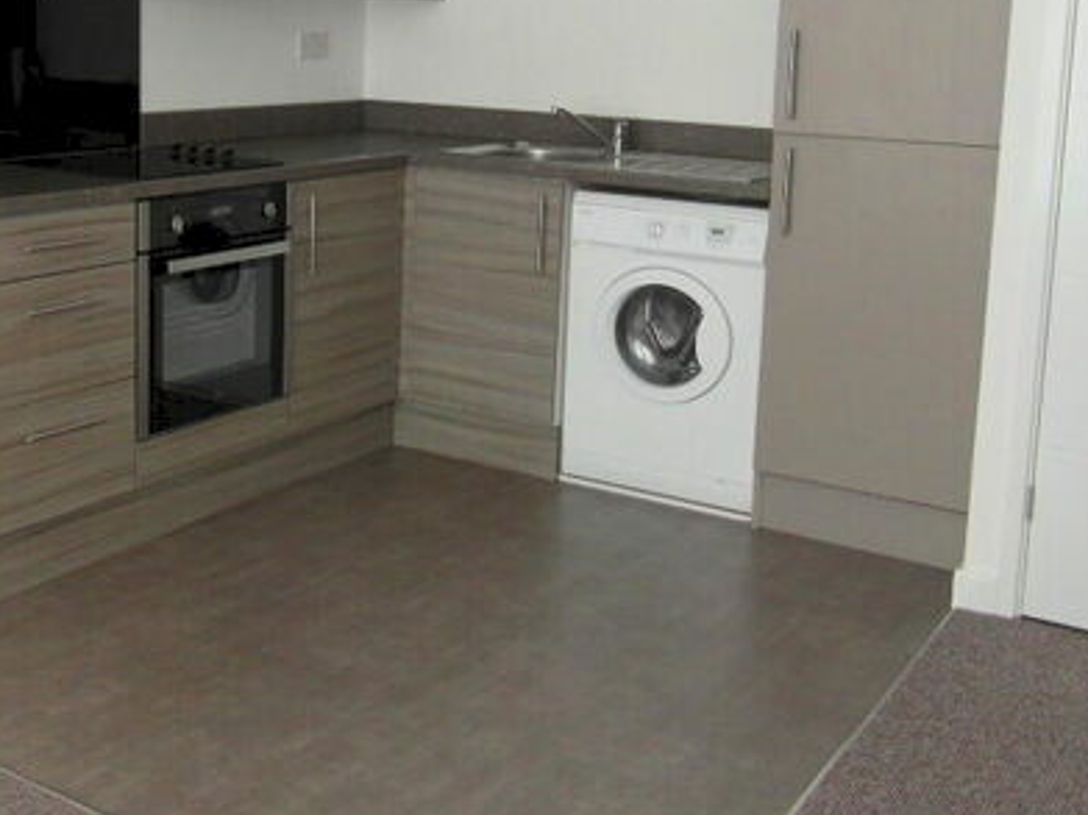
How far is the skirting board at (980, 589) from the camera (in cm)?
311.5
